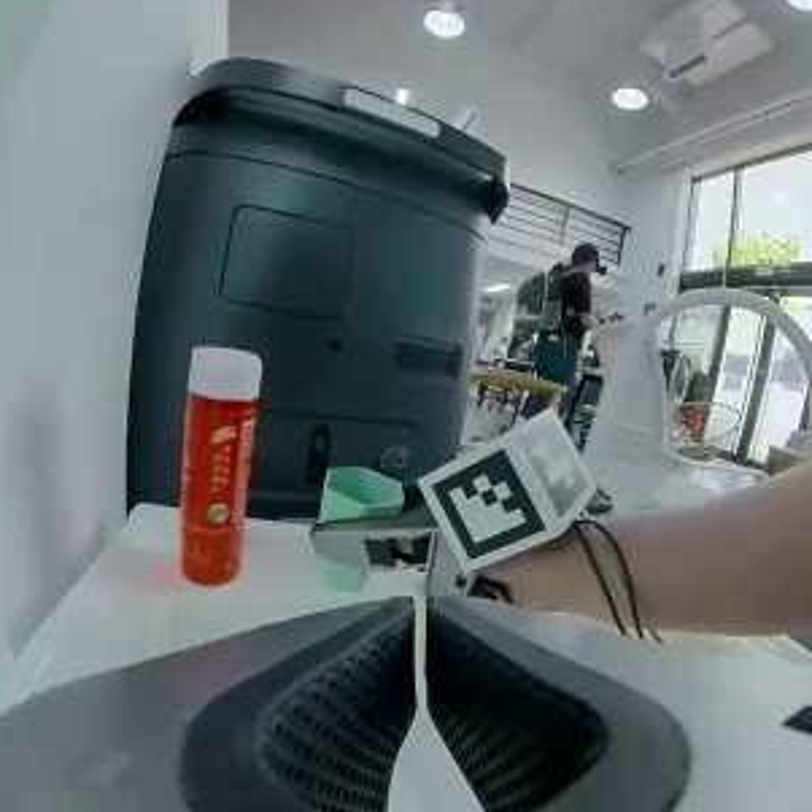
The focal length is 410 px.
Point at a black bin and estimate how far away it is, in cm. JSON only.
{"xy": [308, 319], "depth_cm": 51.1}
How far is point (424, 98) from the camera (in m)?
5.01
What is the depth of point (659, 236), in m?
5.66
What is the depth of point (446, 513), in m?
0.24
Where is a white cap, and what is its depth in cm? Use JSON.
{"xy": [227, 376], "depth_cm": 30.5}
